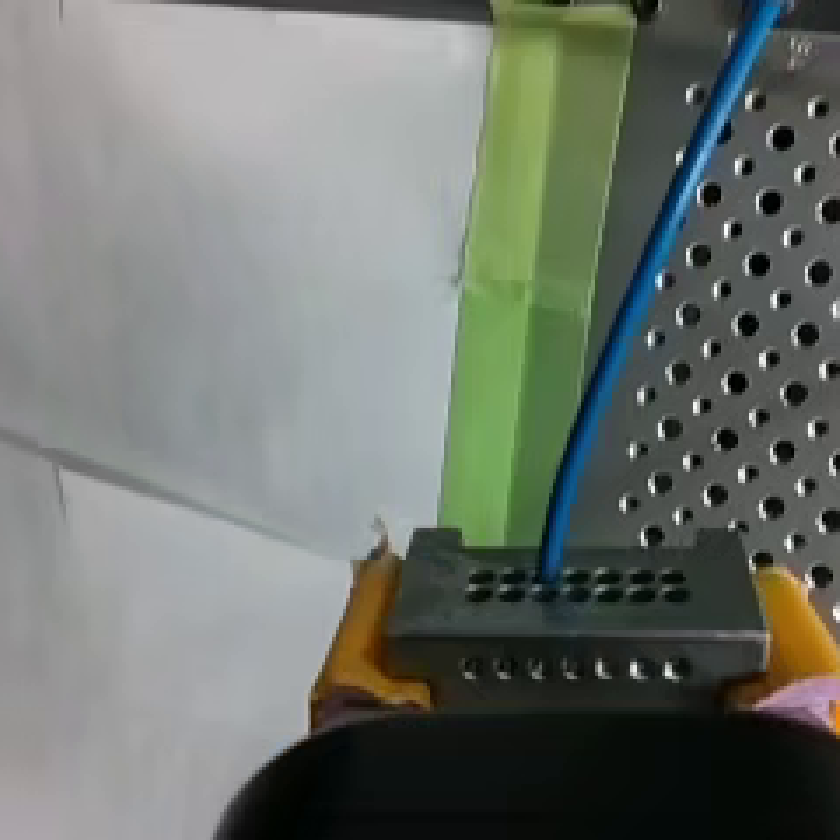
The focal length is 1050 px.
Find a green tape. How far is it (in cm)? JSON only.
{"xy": [530, 264], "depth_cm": 37.6}
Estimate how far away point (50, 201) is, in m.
0.448
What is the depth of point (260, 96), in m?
0.400
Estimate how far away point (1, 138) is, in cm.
45.0
